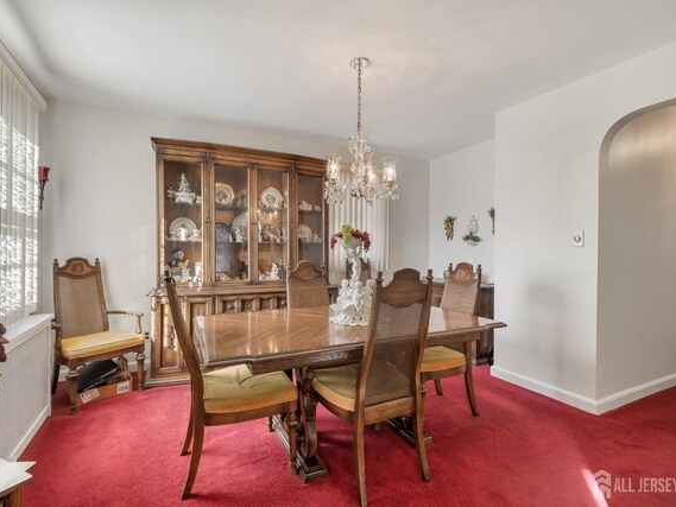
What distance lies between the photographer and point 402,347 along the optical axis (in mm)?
1787

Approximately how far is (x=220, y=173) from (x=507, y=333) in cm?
318

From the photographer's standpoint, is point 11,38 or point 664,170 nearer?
point 11,38

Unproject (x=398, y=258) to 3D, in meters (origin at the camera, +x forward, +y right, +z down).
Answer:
(4.91, 0.84, 0.06)

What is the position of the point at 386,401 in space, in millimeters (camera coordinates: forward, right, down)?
(1804, 249, 761)

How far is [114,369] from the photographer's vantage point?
2.99 meters

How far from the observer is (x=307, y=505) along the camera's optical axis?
5.53 feet

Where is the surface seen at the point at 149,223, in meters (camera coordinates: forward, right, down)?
(3.49, -1.88, -0.30)

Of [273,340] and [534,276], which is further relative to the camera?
[534,276]

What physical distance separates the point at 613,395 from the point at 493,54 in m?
2.70

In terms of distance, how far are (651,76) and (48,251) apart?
16.0 ft

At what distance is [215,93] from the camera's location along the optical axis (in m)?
2.96

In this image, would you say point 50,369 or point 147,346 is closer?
point 50,369

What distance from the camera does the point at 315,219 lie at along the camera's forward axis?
13.3 ft

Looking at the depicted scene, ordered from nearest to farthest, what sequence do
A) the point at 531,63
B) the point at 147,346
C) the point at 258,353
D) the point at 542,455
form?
the point at 258,353 → the point at 542,455 → the point at 531,63 → the point at 147,346

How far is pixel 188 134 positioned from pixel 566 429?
162 inches

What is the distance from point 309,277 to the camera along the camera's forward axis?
3129mm

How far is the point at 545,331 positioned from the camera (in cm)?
296

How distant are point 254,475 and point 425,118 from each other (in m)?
3.29

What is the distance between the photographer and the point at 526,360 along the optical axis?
3.12 m

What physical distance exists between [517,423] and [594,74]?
2628 mm

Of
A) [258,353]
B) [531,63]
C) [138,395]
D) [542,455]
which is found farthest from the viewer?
[138,395]

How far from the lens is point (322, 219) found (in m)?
4.04
